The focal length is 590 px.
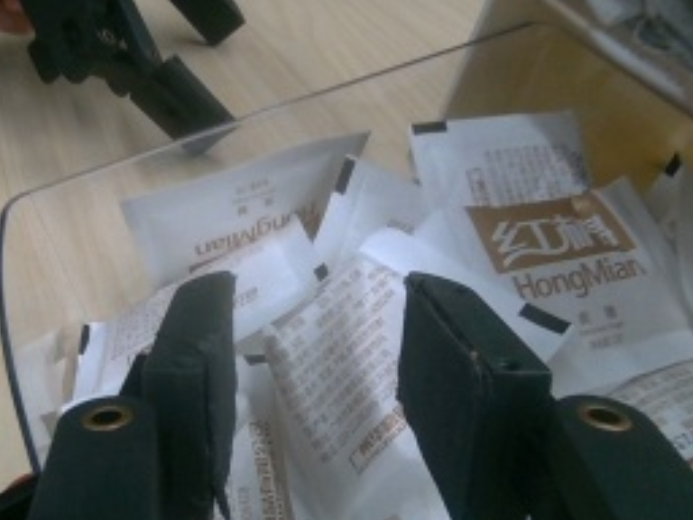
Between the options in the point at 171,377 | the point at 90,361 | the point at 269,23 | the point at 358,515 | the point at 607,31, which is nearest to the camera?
the point at 171,377

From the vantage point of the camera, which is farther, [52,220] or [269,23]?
[269,23]

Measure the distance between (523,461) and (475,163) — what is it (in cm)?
10.8

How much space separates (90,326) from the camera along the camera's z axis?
6.30 inches

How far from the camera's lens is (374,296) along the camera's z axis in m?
0.130

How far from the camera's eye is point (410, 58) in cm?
34.3

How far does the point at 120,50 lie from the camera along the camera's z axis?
198 mm

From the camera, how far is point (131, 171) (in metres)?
0.136

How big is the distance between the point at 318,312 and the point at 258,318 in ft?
0.041

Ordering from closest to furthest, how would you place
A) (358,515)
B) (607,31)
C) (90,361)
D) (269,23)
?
(358,515)
(607,31)
(90,361)
(269,23)

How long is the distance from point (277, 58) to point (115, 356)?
21.0cm

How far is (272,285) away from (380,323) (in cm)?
2.7

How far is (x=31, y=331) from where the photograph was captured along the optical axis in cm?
12.3

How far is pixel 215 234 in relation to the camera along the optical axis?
15.9cm

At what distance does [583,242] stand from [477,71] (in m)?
0.059

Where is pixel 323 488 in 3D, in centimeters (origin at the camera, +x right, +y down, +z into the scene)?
(-0.4, 4.2, 10.7)

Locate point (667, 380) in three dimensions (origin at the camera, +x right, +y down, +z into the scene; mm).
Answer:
(72, 28, 145)

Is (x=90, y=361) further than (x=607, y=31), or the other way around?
(x=90, y=361)

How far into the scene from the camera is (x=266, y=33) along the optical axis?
0.328 m

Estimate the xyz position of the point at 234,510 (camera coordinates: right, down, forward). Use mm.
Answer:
(-21, 46, 105)

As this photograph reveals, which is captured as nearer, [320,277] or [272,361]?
[272,361]

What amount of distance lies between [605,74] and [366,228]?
0.076 meters

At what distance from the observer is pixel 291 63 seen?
31.3cm
